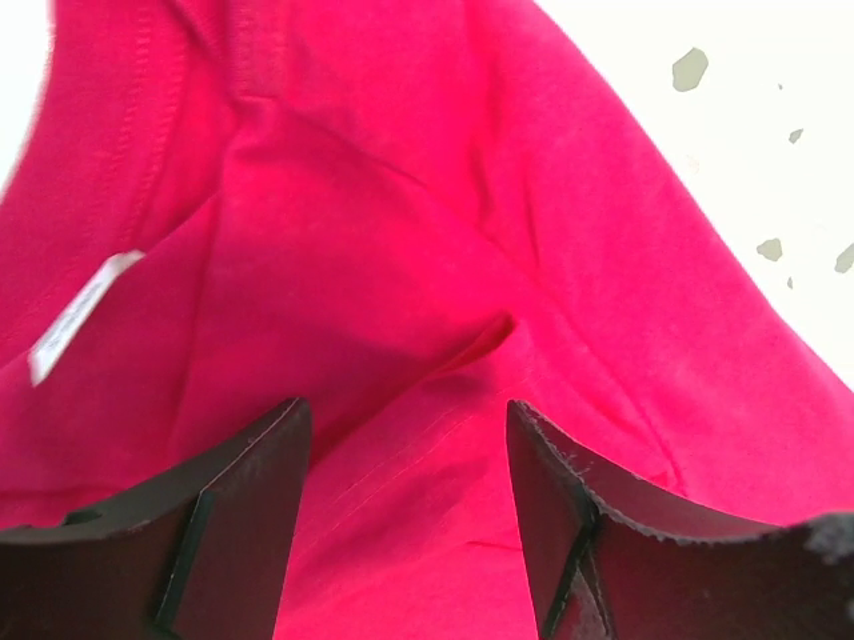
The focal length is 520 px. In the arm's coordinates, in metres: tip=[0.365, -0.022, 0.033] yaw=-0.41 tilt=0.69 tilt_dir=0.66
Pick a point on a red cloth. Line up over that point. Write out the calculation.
Red cloth: pixel (404, 220)
Where the gripper would land: (390, 392)
Gap right in the image: about 0.003 m
Gap up in the image: about 0.053 m
Image right, in the arm's axes = (cos(yaw), sin(yaw)) = (cos(-0.41), sin(-0.41)) = (0.917, -0.399)
Image up, in the arm's axes = (-sin(yaw), cos(yaw)) = (0.399, 0.917)
Move = gap right * image right + gap up * image up = 0.003 * (0.917, -0.399) + 0.053 * (0.399, 0.917) = (0.024, 0.047) m
Target = tip + move = (0.365, -0.022) + (0.024, 0.047) = (0.389, 0.025) m
Distance to move = sqrt(0.024^2 + 0.047^2) = 0.053 m
Already lined up (within 0.02 m)? 0.053 >= 0.02, so no
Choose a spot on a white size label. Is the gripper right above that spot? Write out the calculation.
White size label: pixel (48, 350)
Where the gripper would land: (390, 392)
Gap right in the image: about -0.086 m
Gap up in the image: about 0.024 m
Image right, in the arm's axes = (cos(yaw), sin(yaw)) = (cos(-0.41), sin(-0.41)) = (0.917, -0.399)
Image up, in the arm's axes = (-sin(yaw), cos(yaw)) = (0.399, 0.917)
Move = gap right * image right + gap up * image up = -0.086 * (0.917, -0.399) + 0.024 * (0.399, 0.917) = (-0.069, 0.056) m
Target = tip + move = (0.365, -0.022) + (-0.069, 0.056) = (0.296, 0.034) m
Distance to move = sqrt((-0.069)^2 + 0.056^2) = 0.089 m
Lined up (within 0.02 m)? 0.089 >= 0.02, so no
